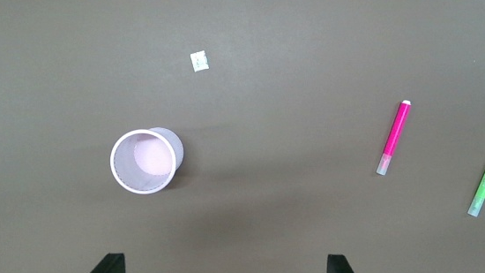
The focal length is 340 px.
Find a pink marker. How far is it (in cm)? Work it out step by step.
Position in the image: (403, 110)
Endpoints: (381, 174), (407, 100)
Size in the image = √((407 − 381)² + (174 − 100)²) = 78 px
Actual size ≈ 13.1 cm
Depth = focal length × actual size / size in the image = 340 × 13.1 / 78 = 57.1 cm
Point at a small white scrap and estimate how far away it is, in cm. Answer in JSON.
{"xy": [199, 62], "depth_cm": 55.3}
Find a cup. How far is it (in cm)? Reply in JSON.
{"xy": [146, 155], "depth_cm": 54.8}
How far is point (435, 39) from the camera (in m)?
0.57
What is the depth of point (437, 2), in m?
0.56
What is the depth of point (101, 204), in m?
0.57
